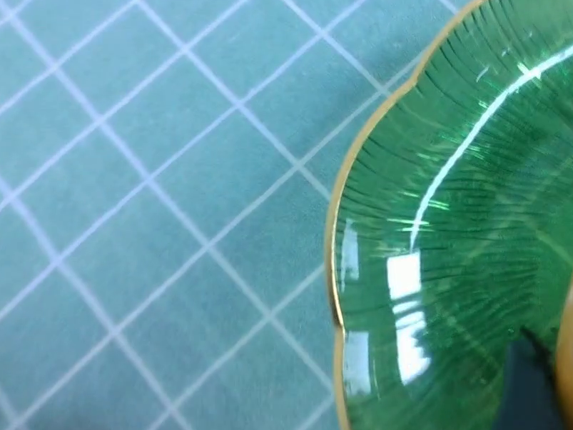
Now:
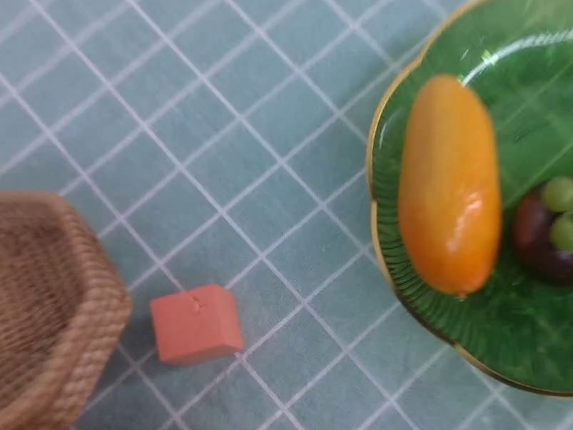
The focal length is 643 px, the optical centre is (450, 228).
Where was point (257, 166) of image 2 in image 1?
[171, 255]
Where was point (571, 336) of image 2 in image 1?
out of view
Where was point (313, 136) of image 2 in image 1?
[257, 204]
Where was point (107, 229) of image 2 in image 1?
out of view
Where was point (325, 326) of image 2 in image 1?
out of view
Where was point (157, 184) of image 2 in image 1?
[23, 287]
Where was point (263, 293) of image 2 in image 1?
out of view
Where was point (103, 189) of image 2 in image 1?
out of view
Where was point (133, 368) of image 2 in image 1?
out of view
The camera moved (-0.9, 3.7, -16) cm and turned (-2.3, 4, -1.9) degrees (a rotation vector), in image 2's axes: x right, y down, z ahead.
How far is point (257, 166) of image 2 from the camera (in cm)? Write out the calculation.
Match in image 1: (171, 255)
Lens distortion: small
Corrected for the turn = (171, 255) rotated by (2.3, -4, 1.9) degrees = (116, 219)
Disparity in x = 116 − 257 = -141 px
Pixels from centre = 116 − 450 = -334 px
Depth = (focal length × move right − pixels from centre × move ahead) / disparity = (643 × (-0.9) − (-334) × (-16)) / (-141) = (-578.7 − 5344) / (-141) = -5922.7 / (-141) = 42.0 cm
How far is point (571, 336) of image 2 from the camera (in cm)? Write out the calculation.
Match in image 1: out of view, so can't triangulate
Estimated depth ≈ 38.0 cm
